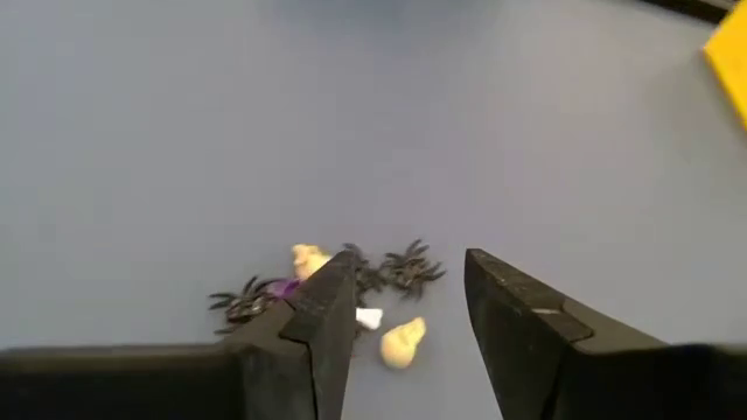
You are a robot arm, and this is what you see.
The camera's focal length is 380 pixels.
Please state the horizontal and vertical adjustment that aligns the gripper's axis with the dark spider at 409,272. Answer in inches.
Right 0.3 inches, then down 1.6 inches.
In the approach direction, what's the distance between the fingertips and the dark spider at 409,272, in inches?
2.8 inches.
